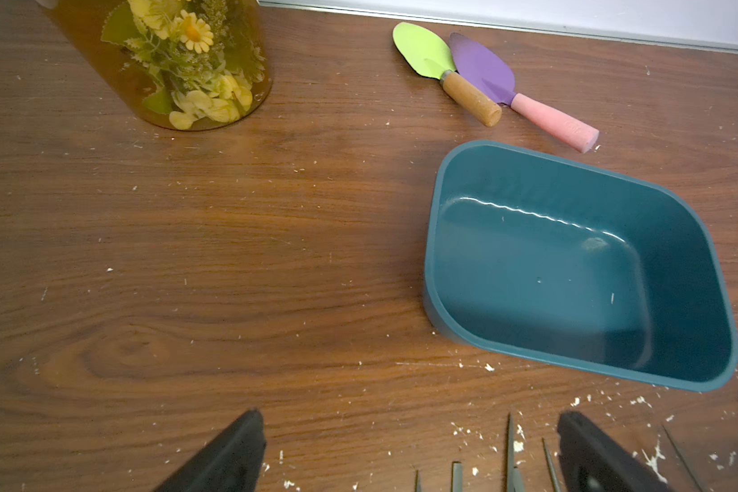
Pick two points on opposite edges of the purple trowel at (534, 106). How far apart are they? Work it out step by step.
Physical size ≈ 20.9 cm
Edges: (450, 44), (590, 148)
Size in pixels = √((590 - 450)² + (148 - 44)²) = 174 px
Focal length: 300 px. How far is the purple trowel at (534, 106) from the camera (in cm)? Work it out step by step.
Distance from the camera = focal length × physical size / size in pixels = 300 × 20.9 / 174 = 36.0 cm
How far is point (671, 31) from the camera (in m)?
0.497
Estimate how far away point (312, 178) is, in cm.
29.7
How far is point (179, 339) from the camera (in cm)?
22.8
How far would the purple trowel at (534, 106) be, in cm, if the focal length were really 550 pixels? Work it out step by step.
Distance from the camera = focal length × physical size / size in pixels = 550 × 20.9 / 174 = 66.1 cm
